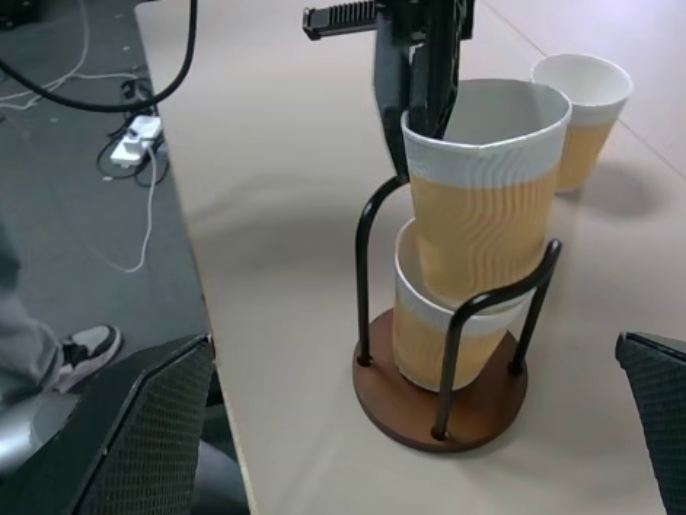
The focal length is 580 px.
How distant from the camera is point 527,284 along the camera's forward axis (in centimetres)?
23.2

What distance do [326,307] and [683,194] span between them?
30.4 cm

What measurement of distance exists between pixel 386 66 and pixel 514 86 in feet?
0.183

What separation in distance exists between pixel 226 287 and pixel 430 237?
19.1 centimetres

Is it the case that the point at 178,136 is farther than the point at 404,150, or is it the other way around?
the point at 178,136

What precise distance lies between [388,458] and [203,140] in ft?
1.085

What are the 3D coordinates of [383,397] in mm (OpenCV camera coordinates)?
(23, 80, 323)

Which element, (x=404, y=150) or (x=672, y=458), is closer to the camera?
(x=672, y=458)

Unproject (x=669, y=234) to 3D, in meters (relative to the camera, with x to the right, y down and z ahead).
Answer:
(0.243, -0.017, 0.422)

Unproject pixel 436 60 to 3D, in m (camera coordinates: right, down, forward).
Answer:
(0.038, -0.080, 0.237)

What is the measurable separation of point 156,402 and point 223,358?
0.285m

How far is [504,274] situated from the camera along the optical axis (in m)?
0.247

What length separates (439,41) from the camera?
0.238m

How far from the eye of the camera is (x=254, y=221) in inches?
17.31

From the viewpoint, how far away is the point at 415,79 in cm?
24.1

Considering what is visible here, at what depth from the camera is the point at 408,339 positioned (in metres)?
0.287

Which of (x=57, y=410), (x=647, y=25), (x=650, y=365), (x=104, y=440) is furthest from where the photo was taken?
(x=647, y=25)

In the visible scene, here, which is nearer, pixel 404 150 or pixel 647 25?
pixel 404 150

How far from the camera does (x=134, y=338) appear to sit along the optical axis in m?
1.348

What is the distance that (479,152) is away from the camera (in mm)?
210

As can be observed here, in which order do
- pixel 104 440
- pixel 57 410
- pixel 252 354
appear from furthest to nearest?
pixel 57 410 > pixel 252 354 > pixel 104 440

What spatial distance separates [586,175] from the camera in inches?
17.68

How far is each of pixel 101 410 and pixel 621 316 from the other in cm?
36.5
